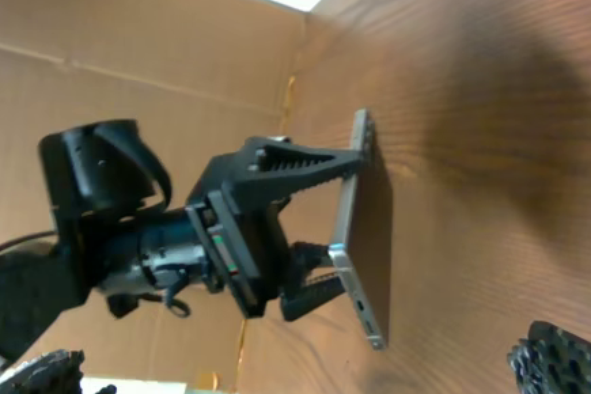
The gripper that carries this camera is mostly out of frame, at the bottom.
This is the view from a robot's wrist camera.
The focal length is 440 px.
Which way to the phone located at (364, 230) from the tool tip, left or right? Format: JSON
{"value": "right"}
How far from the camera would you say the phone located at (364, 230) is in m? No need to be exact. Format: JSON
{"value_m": 0.25}
